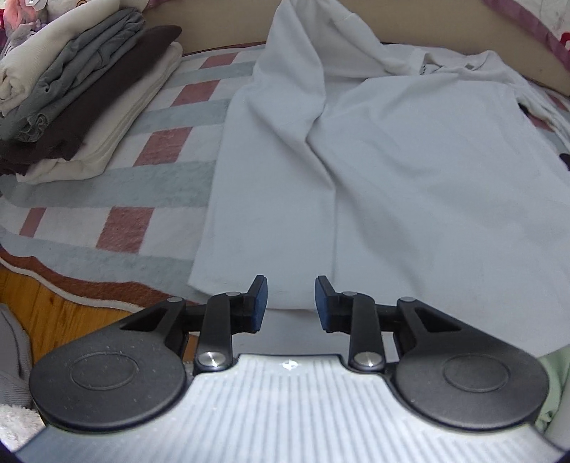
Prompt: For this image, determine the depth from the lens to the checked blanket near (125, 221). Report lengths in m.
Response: 0.254 m

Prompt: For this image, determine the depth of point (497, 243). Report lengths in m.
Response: 0.192 m

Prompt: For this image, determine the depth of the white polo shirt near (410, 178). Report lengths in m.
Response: 0.237 m

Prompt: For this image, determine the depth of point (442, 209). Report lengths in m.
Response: 0.216 m

